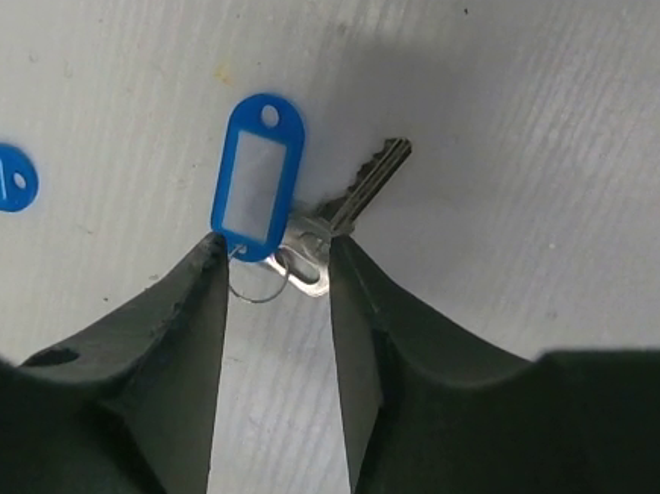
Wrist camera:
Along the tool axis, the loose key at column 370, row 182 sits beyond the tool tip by 0.016m.
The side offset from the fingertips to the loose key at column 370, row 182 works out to 0.024m to the right.
